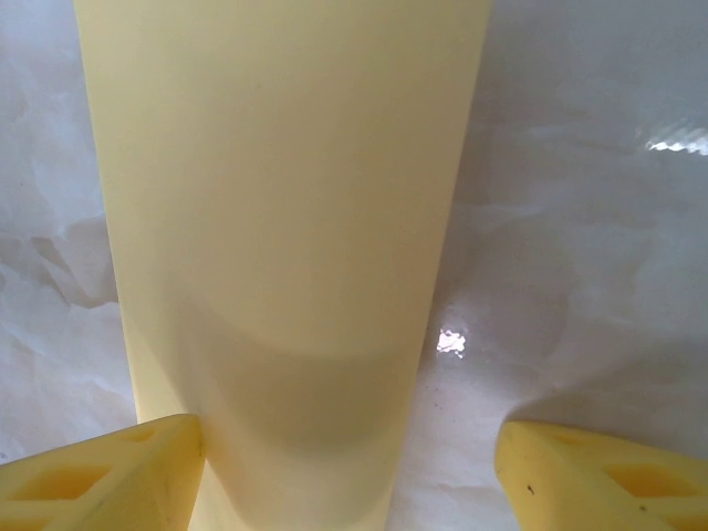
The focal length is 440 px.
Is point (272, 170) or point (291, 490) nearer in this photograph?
point (272, 170)

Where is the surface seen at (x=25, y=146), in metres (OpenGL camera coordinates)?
(-0.080, 0.030, -0.105)

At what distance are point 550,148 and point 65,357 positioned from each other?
145 millimetres

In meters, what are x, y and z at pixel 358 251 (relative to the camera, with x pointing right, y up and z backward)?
(0.001, 0.003, -0.078)

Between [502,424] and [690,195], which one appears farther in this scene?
[502,424]

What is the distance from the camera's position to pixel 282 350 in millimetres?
90

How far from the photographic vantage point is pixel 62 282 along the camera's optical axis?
0.394 ft

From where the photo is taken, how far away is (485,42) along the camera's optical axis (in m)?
0.06

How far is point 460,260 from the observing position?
77 millimetres

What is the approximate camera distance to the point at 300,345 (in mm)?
88

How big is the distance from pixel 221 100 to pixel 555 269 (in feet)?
0.21

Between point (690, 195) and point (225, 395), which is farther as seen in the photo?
point (225, 395)

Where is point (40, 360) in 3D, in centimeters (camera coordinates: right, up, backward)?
(-10.2, -2.9, -14.0)

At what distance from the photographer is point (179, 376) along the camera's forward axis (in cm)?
10.1

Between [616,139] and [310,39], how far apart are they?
0.158 ft

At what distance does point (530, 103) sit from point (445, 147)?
14mm

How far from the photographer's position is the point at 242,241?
0.273 ft

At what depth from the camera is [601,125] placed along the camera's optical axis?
6.2 centimetres

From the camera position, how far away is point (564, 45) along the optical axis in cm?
6.0
